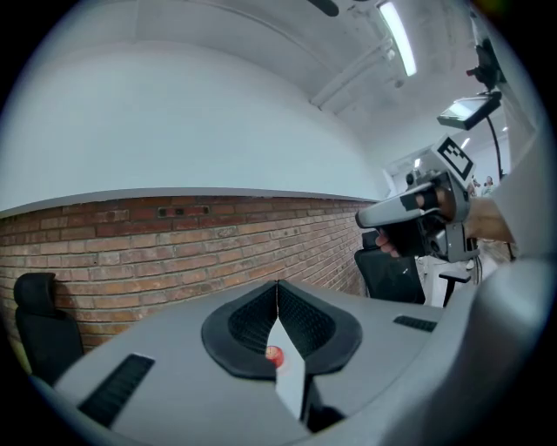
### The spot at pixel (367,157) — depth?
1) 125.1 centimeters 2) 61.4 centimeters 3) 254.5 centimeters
3)

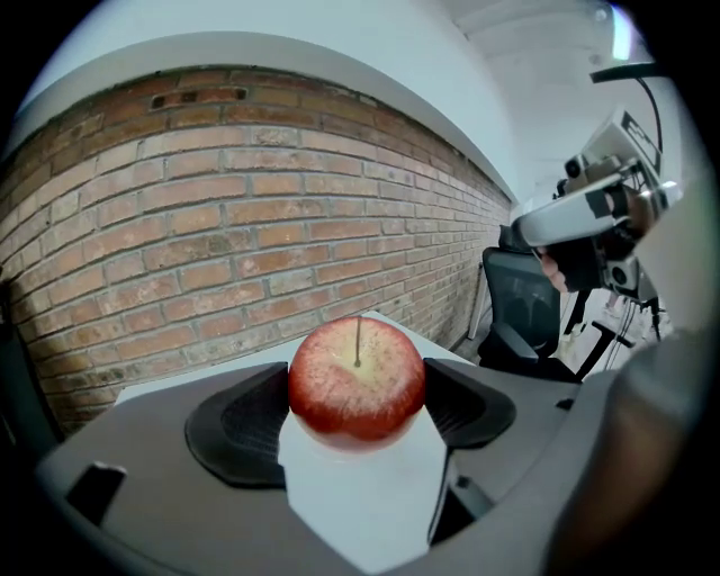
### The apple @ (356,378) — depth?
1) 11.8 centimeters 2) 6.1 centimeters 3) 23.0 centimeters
2)

